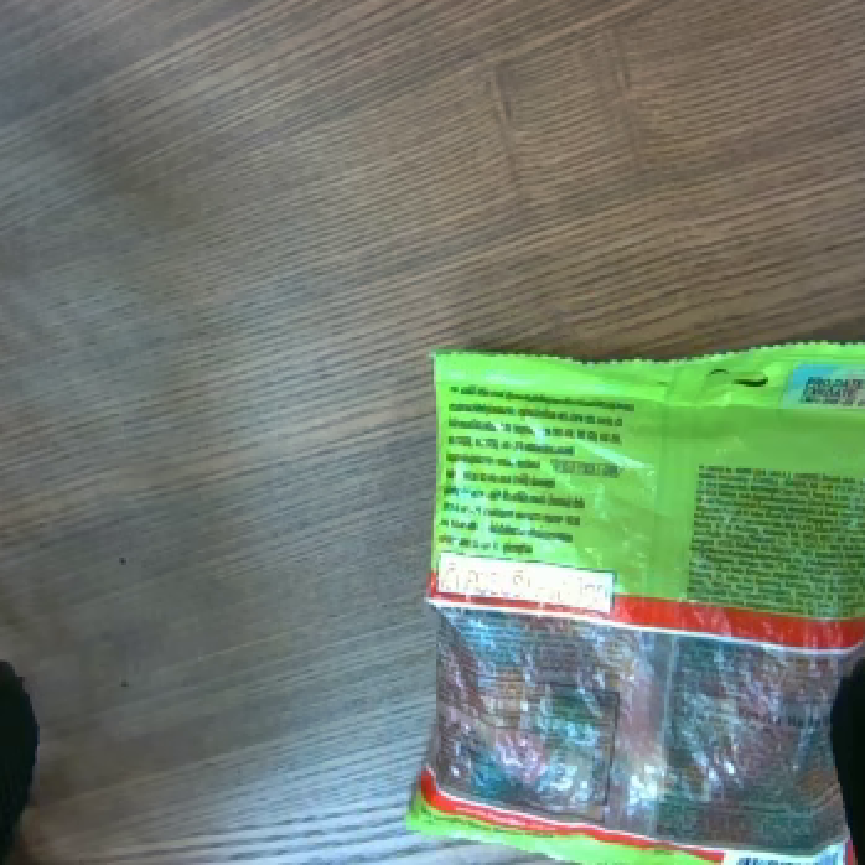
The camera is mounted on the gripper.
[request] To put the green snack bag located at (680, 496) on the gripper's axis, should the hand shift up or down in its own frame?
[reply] Down
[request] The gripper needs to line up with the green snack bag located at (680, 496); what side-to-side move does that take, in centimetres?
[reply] Right 6.7 cm
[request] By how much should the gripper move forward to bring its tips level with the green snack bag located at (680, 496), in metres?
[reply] 0.119 m
